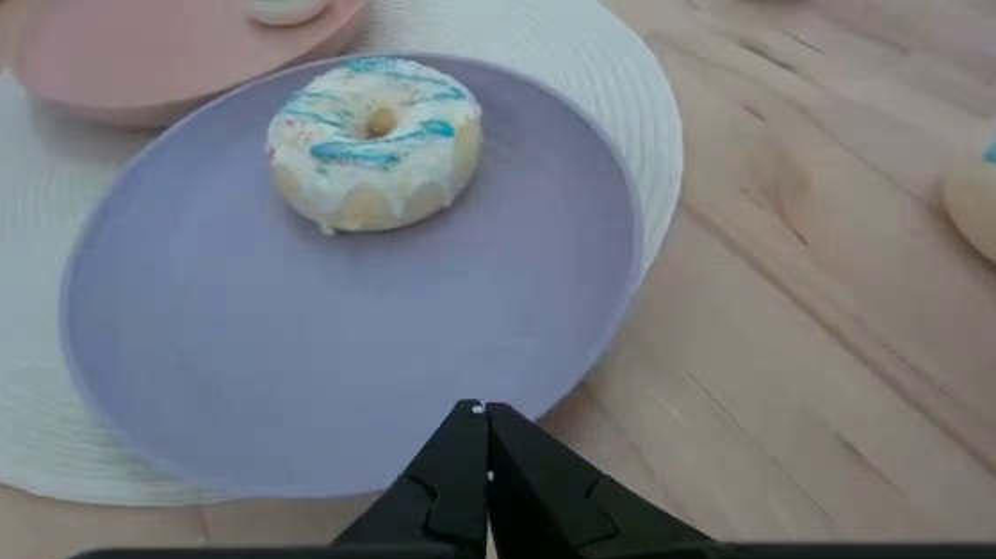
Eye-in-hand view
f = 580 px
In a 1x2 grid whose cells are indexed by decreasing x, which cell contains the purple plate @ (280, 346), column 1 or column 0? column 1
Which side of the frame, right or left, holds the purple plate @ (280, 346)? left
